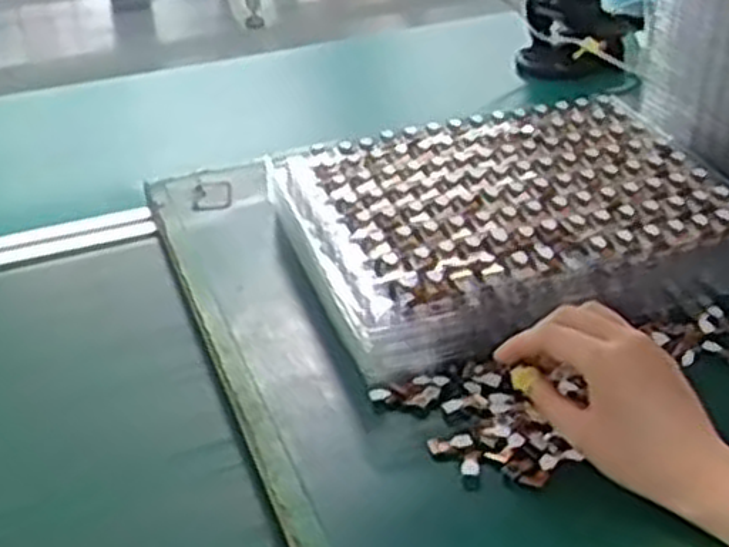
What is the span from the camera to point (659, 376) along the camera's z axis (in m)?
0.499

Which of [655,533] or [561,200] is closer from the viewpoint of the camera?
[655,533]

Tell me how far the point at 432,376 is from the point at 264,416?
0.099 metres

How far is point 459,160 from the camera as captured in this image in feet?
2.374

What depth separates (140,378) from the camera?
651mm

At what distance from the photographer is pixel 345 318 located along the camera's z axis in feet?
2.006

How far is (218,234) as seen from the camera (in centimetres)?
75.8

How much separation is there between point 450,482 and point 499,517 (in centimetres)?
3.5

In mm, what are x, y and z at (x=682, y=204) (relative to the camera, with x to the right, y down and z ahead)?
(208, -45, 666)

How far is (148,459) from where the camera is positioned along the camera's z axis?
0.588 m

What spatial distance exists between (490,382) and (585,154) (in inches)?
8.51

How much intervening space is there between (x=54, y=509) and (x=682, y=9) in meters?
0.557

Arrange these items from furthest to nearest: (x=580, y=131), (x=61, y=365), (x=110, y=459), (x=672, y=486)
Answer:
(x=580, y=131) → (x=61, y=365) → (x=110, y=459) → (x=672, y=486)

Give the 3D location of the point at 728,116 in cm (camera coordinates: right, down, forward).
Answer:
(26.9, -11.7, 75.1)

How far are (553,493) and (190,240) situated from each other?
0.351 metres

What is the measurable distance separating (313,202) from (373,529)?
0.259 meters

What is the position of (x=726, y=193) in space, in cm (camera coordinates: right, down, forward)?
(23.7, -5.3, 66.4)

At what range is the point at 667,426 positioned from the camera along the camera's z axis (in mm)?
482

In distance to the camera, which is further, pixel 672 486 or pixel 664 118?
pixel 664 118

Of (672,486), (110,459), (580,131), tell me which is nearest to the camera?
(672,486)

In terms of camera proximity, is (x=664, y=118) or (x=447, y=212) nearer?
(x=447, y=212)

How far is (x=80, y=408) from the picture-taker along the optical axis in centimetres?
63.6

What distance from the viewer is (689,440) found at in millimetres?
481
